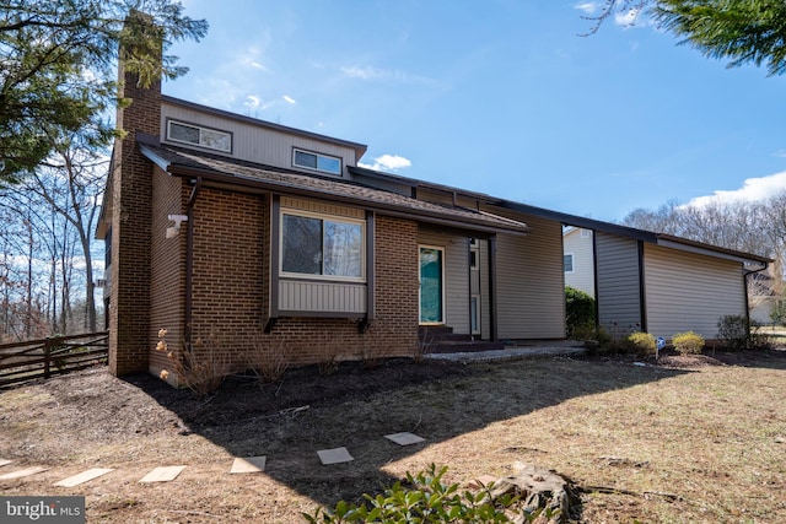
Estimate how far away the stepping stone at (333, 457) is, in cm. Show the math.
Endpoints: (319, 458), (350, 453)
Actual span ≈ 29.9 cm
Span in pixels = √((350 − 319)² + (458 − 453)²) = 31 px
Focal length ≈ 500 px
Distance = focal length × actual span ÷ span in pixels = 500 × 29.9 ÷ 31 = 482.3 cm
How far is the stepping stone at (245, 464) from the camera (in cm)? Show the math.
Endpoints: (231, 466), (266, 464)
Actual span ≈ 31.4 cm
Span in pixels = √((266 − 231)² + (466 − 464)²) = 35 px
Distance = focal length × actual span ÷ span in pixels = 500 × 31.4 ÷ 35 = 448.6 cm
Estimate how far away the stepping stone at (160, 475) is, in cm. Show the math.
Endpoints: (140, 481), (186, 467)
Actual span ≈ 41.0 cm
Span in pixels = √((186 − 140)² + (481 − 467)²) = 48 px
Distance = focal length × actual span ÷ span in pixels = 500 × 41.0 ÷ 48 = 427.1 cm
